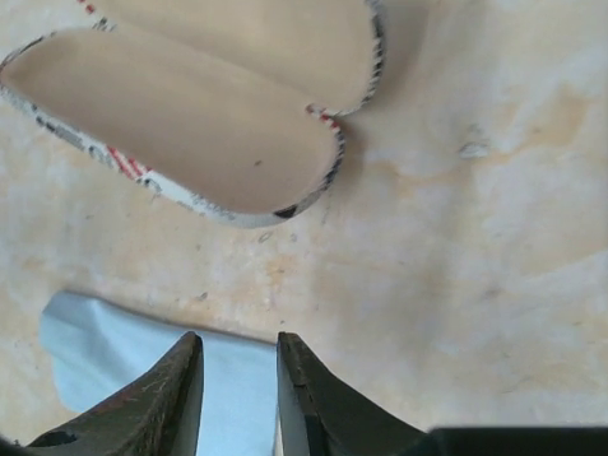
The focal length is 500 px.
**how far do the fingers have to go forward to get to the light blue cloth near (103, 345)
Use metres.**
0.059 metres

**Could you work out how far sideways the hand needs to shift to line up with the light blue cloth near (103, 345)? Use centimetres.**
left: 7.5 centimetres

